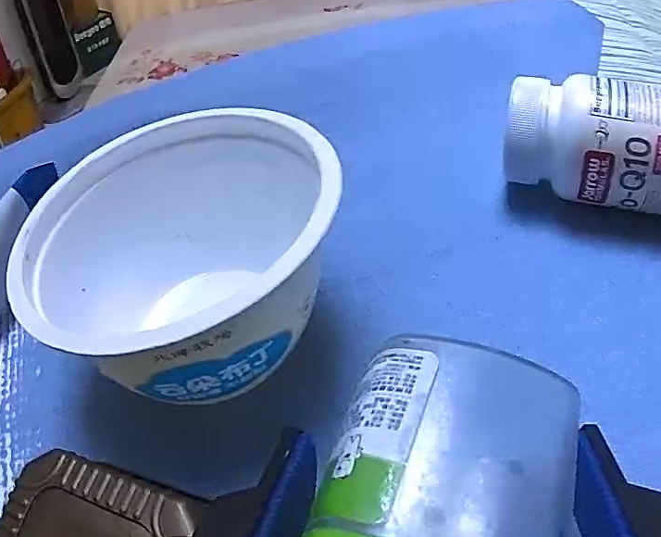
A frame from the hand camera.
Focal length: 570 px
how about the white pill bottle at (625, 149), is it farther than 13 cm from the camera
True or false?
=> True
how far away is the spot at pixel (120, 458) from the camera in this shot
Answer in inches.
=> 6.0
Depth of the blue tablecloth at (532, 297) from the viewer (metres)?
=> 0.170
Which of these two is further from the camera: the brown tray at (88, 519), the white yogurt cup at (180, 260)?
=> white yogurt cup
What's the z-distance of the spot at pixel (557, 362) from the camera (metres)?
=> 0.152
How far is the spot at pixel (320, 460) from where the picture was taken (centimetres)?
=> 14.4
